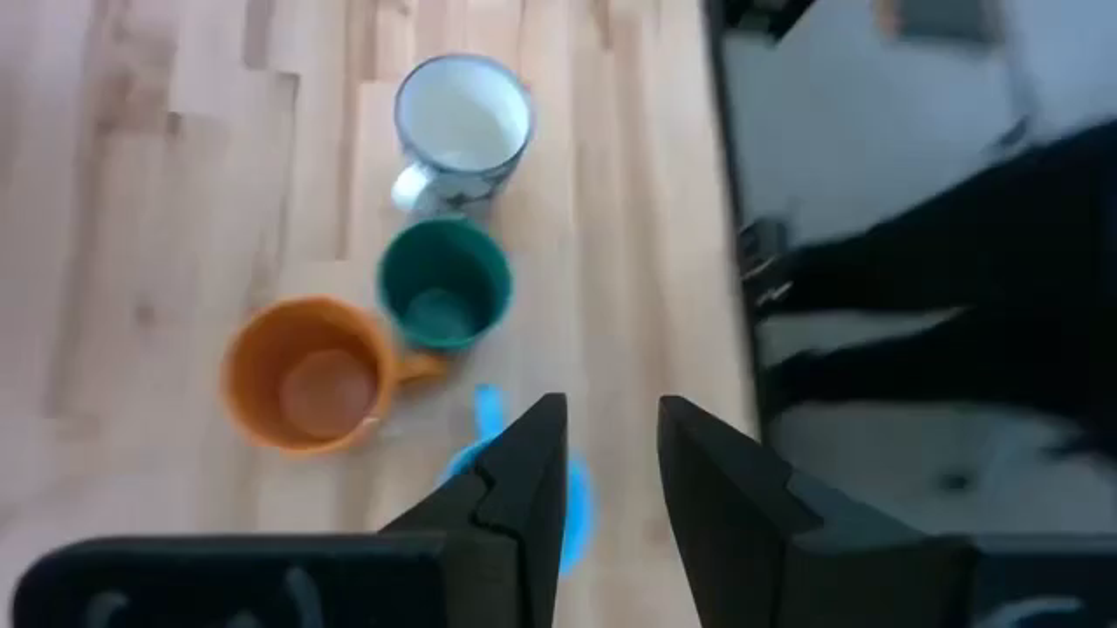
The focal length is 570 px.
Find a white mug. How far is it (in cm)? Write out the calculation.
Location: (463, 105)
Edge pixels: (399, 133), (530, 138)
Apparent size = sqrt((530 - 399)^2 + (138 - 133)^2) = 131 px
Actual size ≈ 8.1 cm
Depth = focal length * actual size / apparent size = 570 * 8.1 / 131 = 35.2 cm
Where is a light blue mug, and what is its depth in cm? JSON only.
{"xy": [486, 398], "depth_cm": 34.1}
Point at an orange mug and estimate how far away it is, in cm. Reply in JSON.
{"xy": [316, 372], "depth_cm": 38.9}
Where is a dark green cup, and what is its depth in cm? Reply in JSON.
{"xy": [444, 279], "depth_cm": 41.4}
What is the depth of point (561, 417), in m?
0.095
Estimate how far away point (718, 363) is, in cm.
47.3
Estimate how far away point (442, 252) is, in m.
0.371
